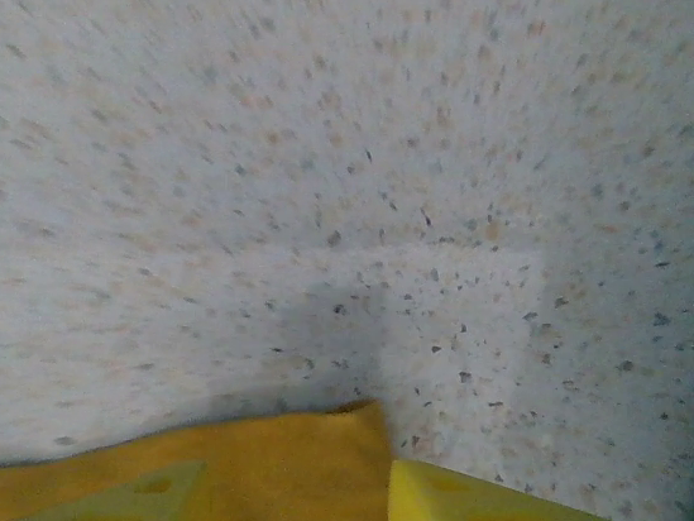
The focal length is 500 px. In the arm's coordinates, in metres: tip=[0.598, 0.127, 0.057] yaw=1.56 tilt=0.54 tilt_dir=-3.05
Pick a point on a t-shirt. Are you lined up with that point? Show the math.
T-shirt: at (264, 441)
Where the gripper would land: (306, 446)
Error right in the image ≈ -0.011 m
Error up in the image ≈ 0.001 m
Image right, in the arm's axes = (cos(yaw), sin(yaw)) = (cos(1.56), sin(1.56)) = (0.011, 1.000)
Image up, in the arm's axes = (-sin(yaw), cos(yaw)) = (-1.000, 0.011)
Move = error right * image right + error up * image up = -0.011 * (0.011, 1.000) + 0.001 * (-1.000, 0.011) = (-0.001, -0.011) m
Goal = tip + move = (0.598, 0.127) + (-0.001, -0.011) = (0.597, 0.116) m
Distance to move = sqrt((-0.001)^2 + (-0.011)^2) = 0.011 m
Lined up (within 0.02 m)? 0.011 < 0.02, so yes
